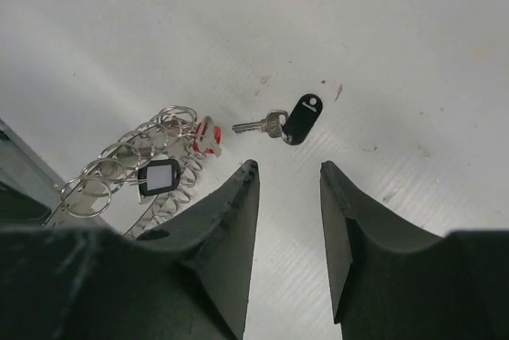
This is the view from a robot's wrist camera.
Q1. How far forward of the tool tip is the small silvery key at (270,125), along the tool axis, in centimeters?
A1. 12.0 cm

Q2. Please say if the small silvery key at (270,125) is on the left or right of the tool.
A2. left

